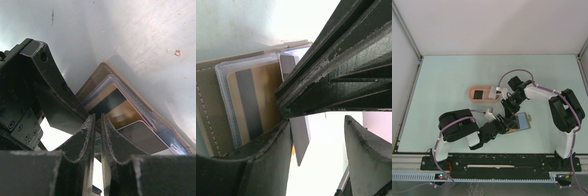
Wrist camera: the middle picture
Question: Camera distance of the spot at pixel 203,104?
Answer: 92 mm.

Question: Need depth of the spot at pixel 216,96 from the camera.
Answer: 98 mm.

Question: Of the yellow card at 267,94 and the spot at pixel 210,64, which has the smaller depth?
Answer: The spot at pixel 210,64.

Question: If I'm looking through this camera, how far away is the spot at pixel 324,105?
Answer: 101 mm.

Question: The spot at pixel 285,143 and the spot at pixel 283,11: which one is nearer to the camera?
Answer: The spot at pixel 285,143.

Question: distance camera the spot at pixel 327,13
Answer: 283 mm.

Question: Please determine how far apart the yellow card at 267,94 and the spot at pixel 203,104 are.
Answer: 43 mm.

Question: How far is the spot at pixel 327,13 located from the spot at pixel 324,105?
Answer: 235 mm.

